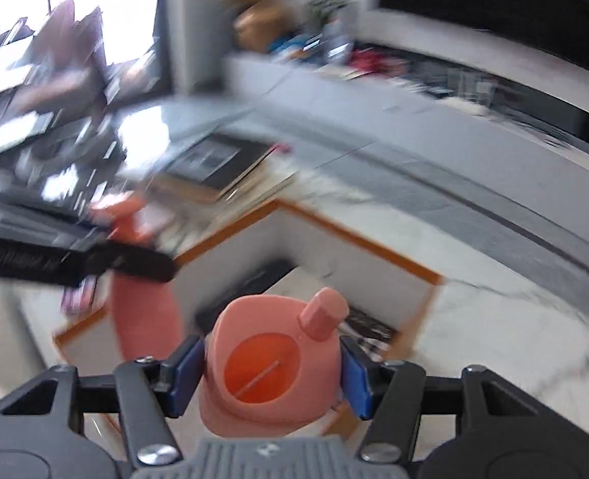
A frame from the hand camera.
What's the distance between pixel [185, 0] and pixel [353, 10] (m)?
1.11 m
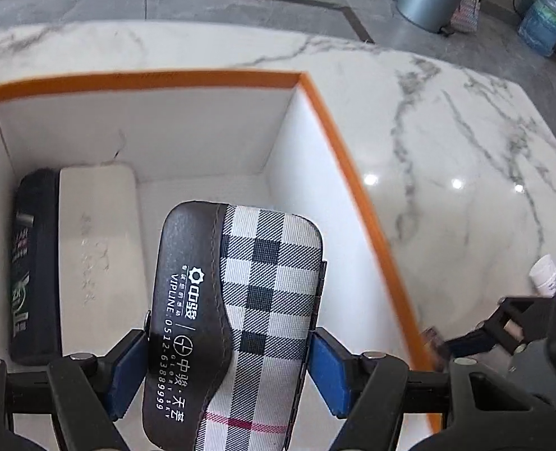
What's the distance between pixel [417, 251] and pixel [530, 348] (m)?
0.15 m
